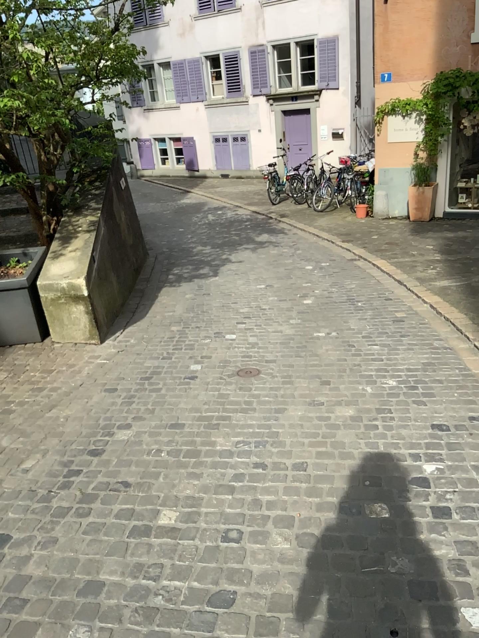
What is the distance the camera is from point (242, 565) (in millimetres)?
2045

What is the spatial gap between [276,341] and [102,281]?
1.69 metres

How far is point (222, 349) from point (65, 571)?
2.38 m

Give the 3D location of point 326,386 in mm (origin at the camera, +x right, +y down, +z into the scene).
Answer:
(583, 490, 3521)

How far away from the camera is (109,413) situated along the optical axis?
10.9 ft

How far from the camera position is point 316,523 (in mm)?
2238

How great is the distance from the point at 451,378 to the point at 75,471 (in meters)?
2.41

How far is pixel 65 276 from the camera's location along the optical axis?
4.45 meters

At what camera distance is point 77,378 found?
12.7 ft

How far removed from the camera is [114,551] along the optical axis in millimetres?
2174

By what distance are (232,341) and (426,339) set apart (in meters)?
1.58

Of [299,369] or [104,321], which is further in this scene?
[104,321]

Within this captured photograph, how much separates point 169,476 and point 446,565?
4.29 feet

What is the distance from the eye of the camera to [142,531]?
2.28 metres

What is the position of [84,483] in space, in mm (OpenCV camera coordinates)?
(-758, 847, 2637)

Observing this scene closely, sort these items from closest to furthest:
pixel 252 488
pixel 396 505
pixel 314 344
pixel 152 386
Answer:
pixel 396 505
pixel 252 488
pixel 152 386
pixel 314 344

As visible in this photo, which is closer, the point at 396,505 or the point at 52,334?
the point at 396,505

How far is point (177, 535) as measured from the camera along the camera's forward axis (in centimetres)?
223

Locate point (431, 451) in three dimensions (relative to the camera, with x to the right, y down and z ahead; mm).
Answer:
(969, 698, 2680)

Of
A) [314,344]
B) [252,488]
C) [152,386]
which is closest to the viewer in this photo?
[252,488]

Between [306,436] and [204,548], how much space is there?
966 millimetres

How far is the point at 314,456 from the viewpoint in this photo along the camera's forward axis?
273 centimetres

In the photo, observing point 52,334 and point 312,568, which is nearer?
point 312,568
